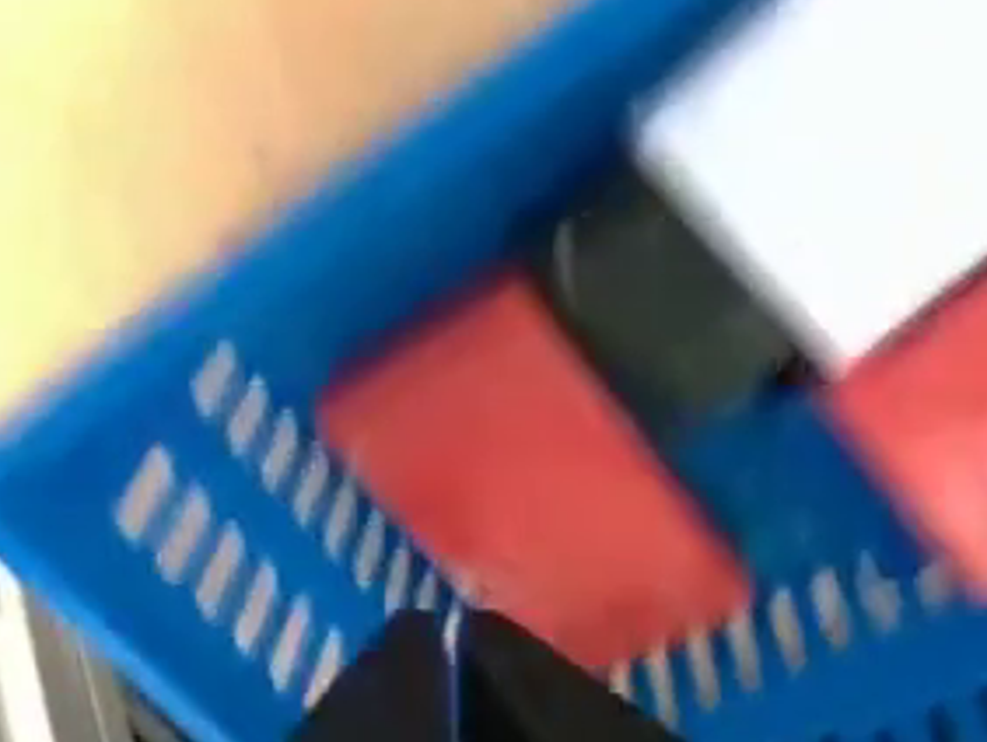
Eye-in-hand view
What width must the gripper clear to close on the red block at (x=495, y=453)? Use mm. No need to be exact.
The width of the red block at (x=495, y=453) is 37 millimeters.
